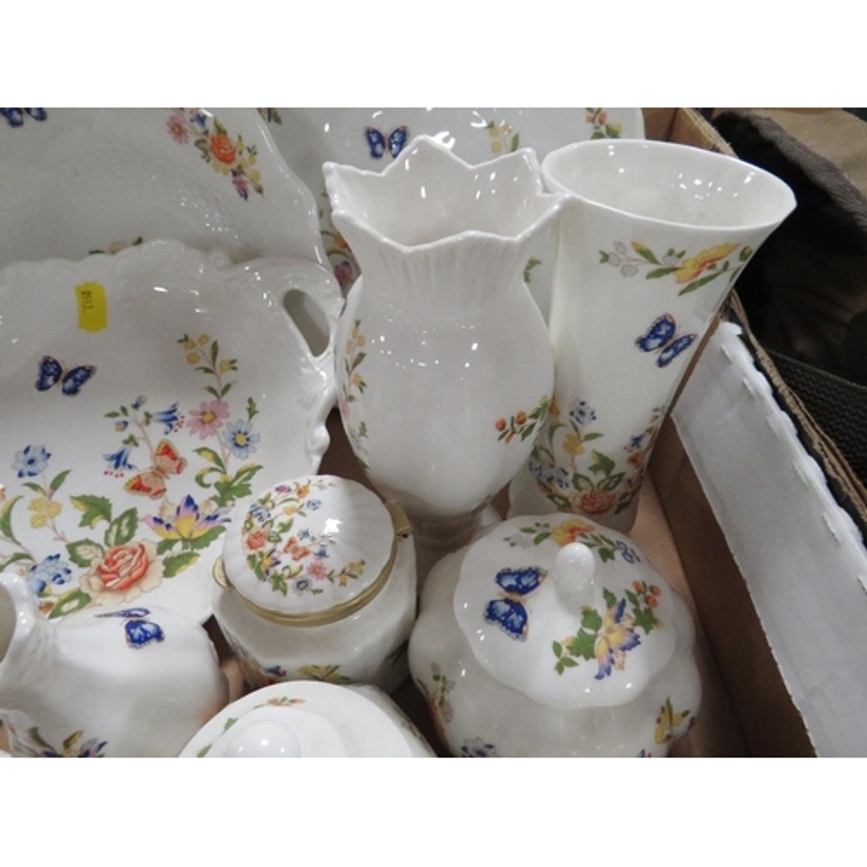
Camera-to-white ceramic plate near x=437, y=122 range (cm)? Reply in plain English.
Answer:
Maybe 54.2 cm.
Figure out the depth difference between the spot at x=803, y=276 and the closer lidded sugar bowl near x=555, y=645
[cm] Reply in plain English.
Answer:
Around 12.2 cm deeper.
Depth reading at the spot at x=257, y=741 (cm)? Reply in plain English.
Answer:
It's 34.6 cm away.
